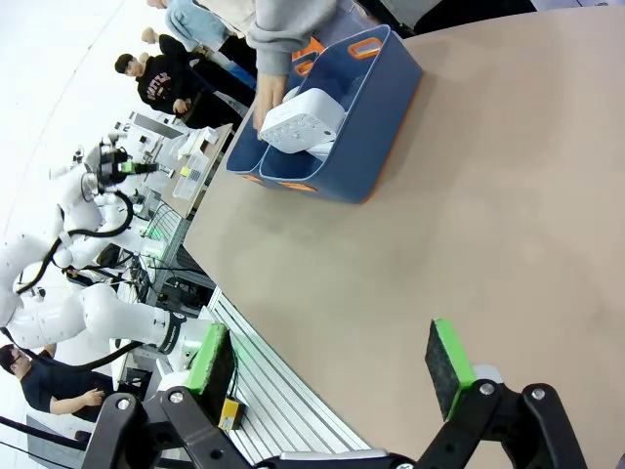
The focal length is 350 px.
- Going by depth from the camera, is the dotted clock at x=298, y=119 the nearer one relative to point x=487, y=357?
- No
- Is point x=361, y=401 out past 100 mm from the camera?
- Yes
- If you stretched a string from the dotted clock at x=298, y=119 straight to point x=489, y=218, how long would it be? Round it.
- I get 29 cm.
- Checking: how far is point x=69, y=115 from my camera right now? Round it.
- Roughly 377 cm from the viewpoint.
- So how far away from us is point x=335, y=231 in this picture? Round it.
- The depth is 51 cm.
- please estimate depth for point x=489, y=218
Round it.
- Roughly 33 cm.
